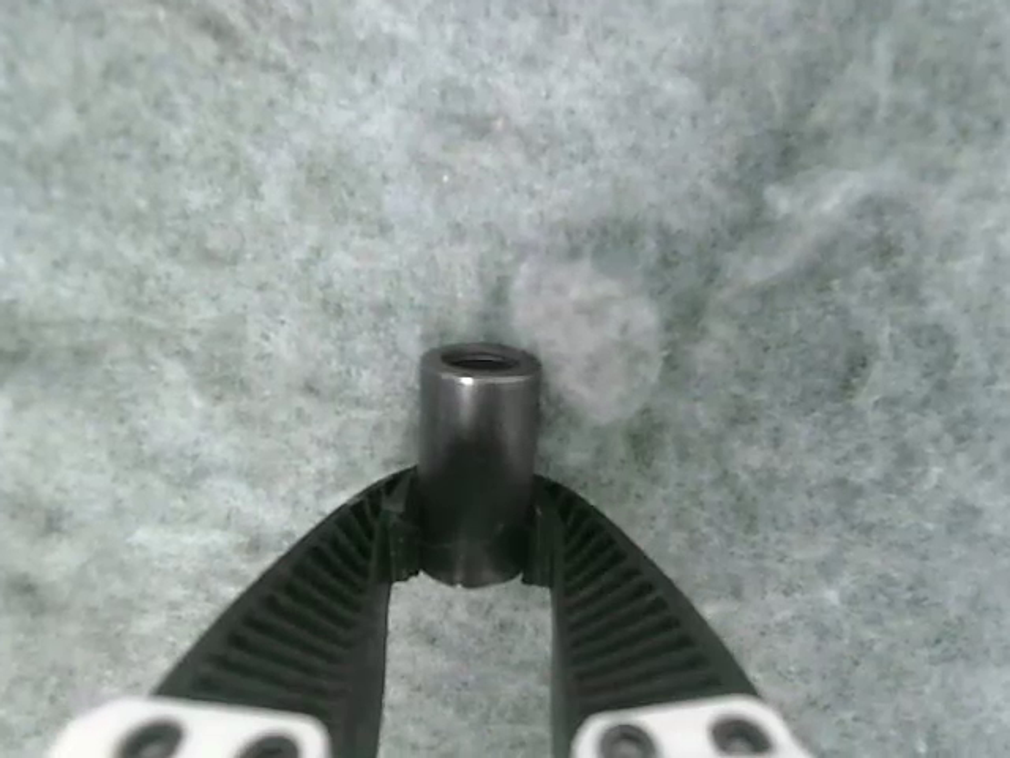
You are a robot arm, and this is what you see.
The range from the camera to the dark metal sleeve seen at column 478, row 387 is 4 inches.
